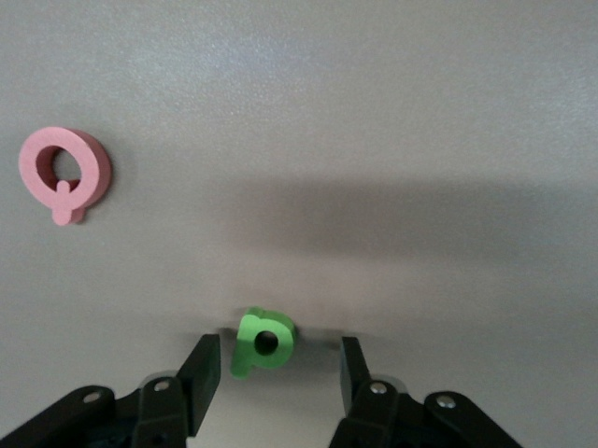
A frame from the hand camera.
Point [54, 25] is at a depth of 135 mm.
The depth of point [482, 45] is 129 mm.
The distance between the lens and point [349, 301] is 154 mm.
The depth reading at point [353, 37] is 131 mm.
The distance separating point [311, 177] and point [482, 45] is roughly 78 mm.
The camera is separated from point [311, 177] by 143 mm.
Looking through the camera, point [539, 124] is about 134 mm away.
